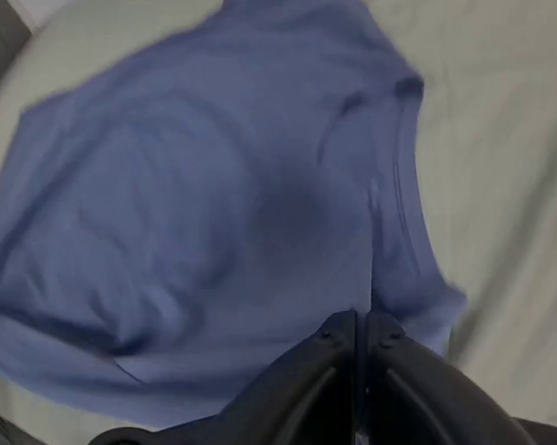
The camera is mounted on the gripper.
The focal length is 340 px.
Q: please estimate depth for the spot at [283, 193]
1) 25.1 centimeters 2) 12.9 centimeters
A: 1
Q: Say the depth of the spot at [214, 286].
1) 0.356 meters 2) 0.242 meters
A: 2
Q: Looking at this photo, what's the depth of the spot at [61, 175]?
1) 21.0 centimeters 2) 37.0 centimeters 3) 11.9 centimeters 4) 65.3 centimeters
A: 2
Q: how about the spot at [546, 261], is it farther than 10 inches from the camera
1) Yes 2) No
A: 2
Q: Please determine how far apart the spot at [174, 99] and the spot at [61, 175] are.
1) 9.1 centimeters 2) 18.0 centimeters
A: 2
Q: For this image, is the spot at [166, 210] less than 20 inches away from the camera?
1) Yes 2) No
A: 1
